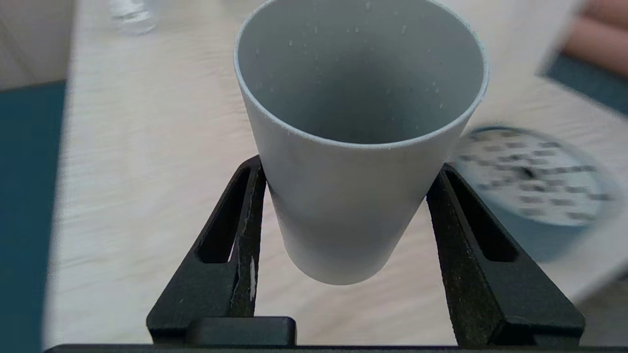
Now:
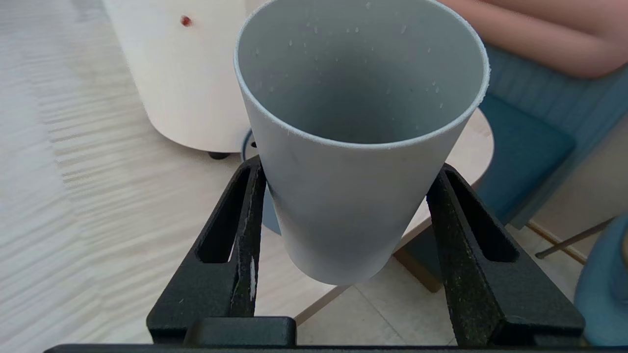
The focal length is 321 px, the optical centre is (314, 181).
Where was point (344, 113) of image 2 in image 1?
moved
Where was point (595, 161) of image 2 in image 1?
out of view
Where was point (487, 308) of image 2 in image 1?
on the gripper
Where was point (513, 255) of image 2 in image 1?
on the gripper
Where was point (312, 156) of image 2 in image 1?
on the gripper
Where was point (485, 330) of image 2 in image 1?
on the gripper
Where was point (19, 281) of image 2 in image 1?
hidden
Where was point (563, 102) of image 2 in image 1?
out of view
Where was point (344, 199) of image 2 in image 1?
on the gripper
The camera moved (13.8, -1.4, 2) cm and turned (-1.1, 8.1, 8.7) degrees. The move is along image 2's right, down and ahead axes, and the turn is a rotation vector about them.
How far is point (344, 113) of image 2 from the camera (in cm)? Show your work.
Match in image 1: it moved, so can't triangulate
Estimated depth ~ 14.7 cm
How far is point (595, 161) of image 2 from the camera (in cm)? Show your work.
Match in image 1: out of view, so can't triangulate
Estimated depth ~ 98.6 cm
